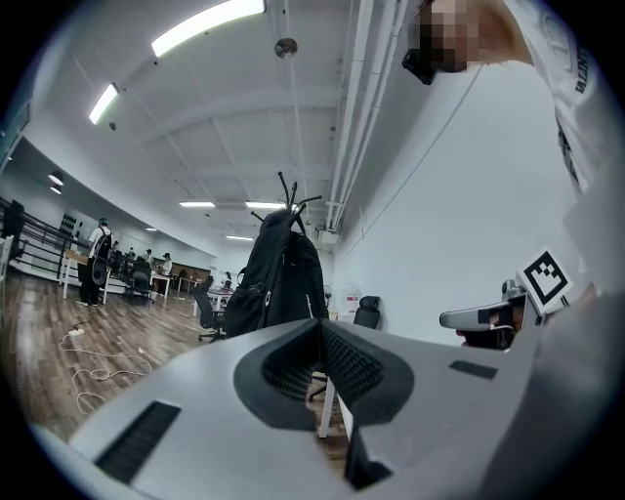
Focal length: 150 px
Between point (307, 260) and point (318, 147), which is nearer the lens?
Point (307, 260).
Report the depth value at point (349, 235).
Approximately 12 ft.
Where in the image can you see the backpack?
(279, 278)
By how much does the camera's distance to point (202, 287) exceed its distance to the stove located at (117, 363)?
This image doesn't seem to have a stove in it.
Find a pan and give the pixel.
No pan in view, so I can't say.
